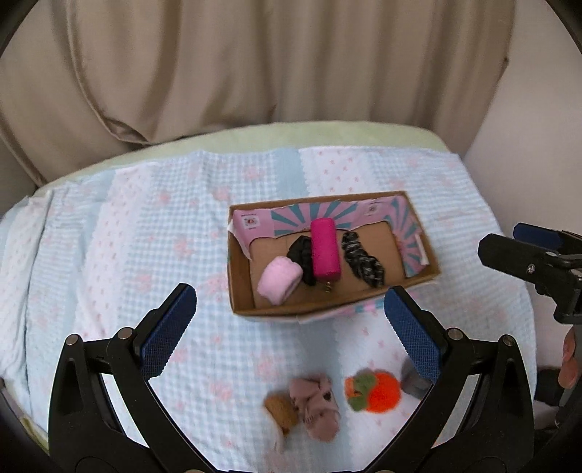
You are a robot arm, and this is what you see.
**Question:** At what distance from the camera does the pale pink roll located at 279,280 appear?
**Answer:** ~34.1 cm

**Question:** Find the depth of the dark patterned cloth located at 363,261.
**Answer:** ~36.5 cm

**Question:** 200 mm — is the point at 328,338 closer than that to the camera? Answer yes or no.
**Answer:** no

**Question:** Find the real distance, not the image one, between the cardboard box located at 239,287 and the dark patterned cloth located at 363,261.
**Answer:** ~20.8 cm

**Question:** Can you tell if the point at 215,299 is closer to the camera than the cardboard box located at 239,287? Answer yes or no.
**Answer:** no

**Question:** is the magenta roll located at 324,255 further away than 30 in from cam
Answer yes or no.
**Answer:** no

